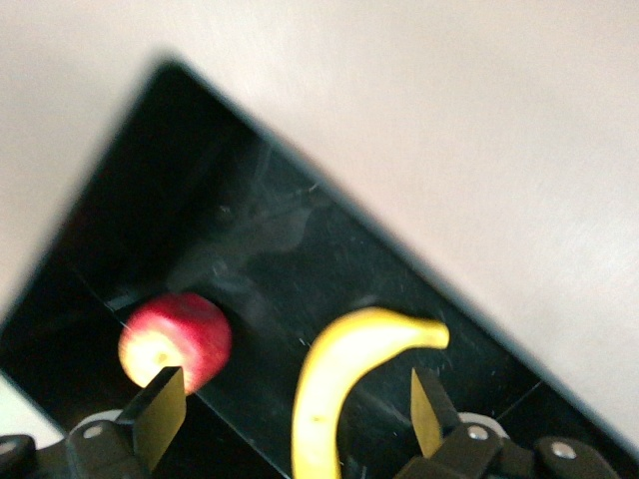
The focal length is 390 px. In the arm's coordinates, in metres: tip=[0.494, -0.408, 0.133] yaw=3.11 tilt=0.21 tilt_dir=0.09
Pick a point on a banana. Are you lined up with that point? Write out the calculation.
Banana: at (366, 336)
Where the gripper would land: (347, 303)
Offset right in the image ~ 0.018 m
Offset up in the image ~ -0.013 m
Image right, in the arm's axes = (cos(yaw), sin(yaw)) = (cos(3.11), sin(3.11)) = (-1.000, 0.032)
Image up, in the arm's axes = (-sin(yaw), cos(yaw)) = (-0.032, -1.000)
Move = offset right * image right + offset up * image up = 0.018 * (-1.000, 0.032) + (-0.013) * (-0.032, -1.000) = (-0.018, 0.014) m
Target = tip + move = (0.494, -0.408) + (-0.018, 0.014) = (0.476, -0.394) m
Length of the move = sqrt((-0.018)**2 + 0.014**2) = 0.023 m
Lined up (within 0.02 m)? 0.023 >= 0.02, so no
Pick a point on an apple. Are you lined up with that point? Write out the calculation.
Apple: at (176, 329)
Where the gripper would land: (347, 303)
Offset right in the image ~ -0.112 m
Offset up in the image ~ -0.008 m
Image right, in the arm's axes = (cos(yaw), sin(yaw)) = (cos(3.11), sin(3.11)) = (-1.000, 0.032)
Image up, in the arm's axes = (-sin(yaw), cos(yaw)) = (-0.032, -1.000)
Move = offset right * image right + offset up * image up = -0.112 * (-1.000, 0.032) + (-0.008) * (-0.032, -1.000) = (0.112, 0.004) m
Target = tip + move = (0.494, -0.408) + (0.112, 0.004) = (0.606, -0.404) m
Length of the move = sqrt(0.112**2 + 0.004**2) = 0.112 m
Lined up (within 0.02 m)? 0.112 >= 0.02, so no
